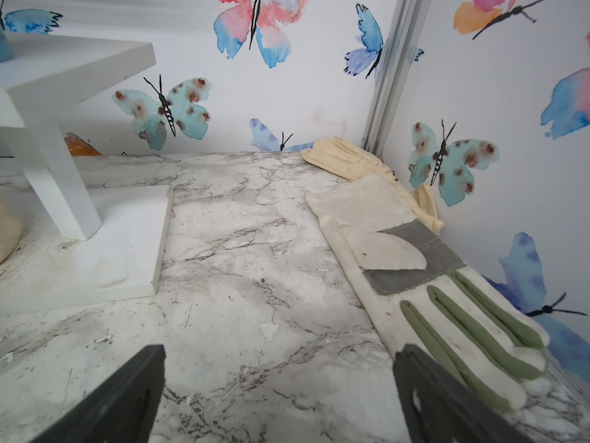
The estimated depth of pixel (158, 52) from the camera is 0.349 m.
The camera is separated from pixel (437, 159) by 0.385 m.
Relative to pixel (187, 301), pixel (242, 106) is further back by 0.210 m.
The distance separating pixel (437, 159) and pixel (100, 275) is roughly 0.436 m.
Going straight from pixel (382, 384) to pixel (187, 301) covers 0.164 m.
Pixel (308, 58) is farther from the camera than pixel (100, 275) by 0.211 m.
